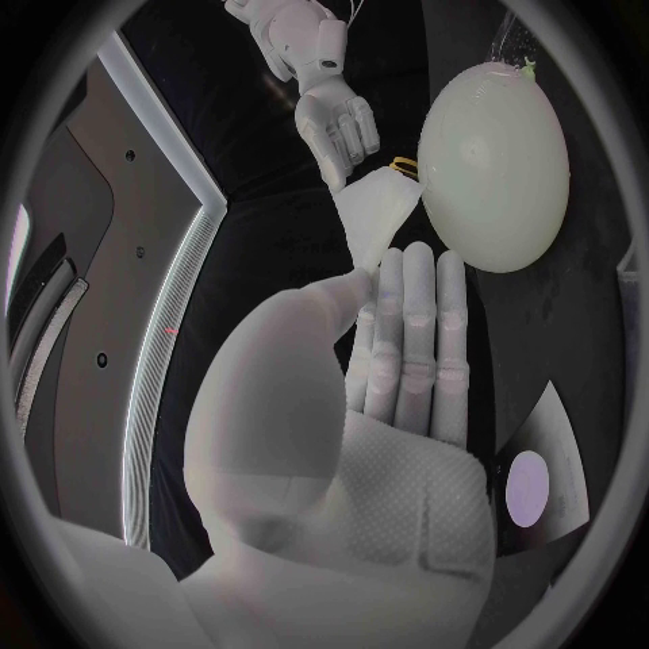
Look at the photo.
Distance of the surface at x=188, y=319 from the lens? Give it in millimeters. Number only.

1206

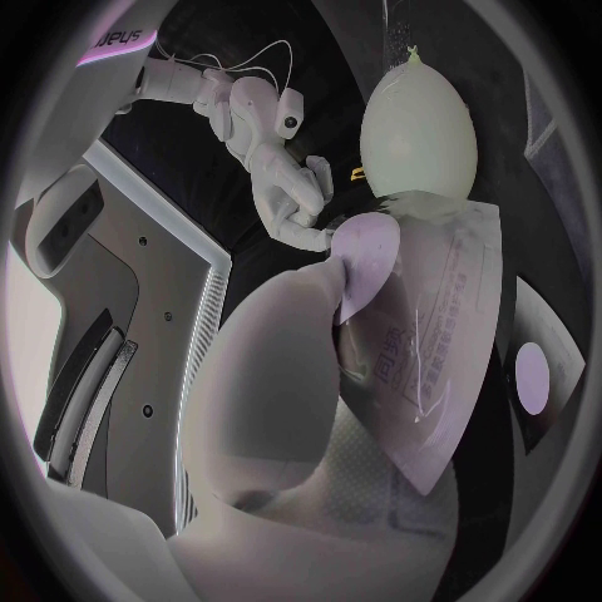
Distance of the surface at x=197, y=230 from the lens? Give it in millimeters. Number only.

1549

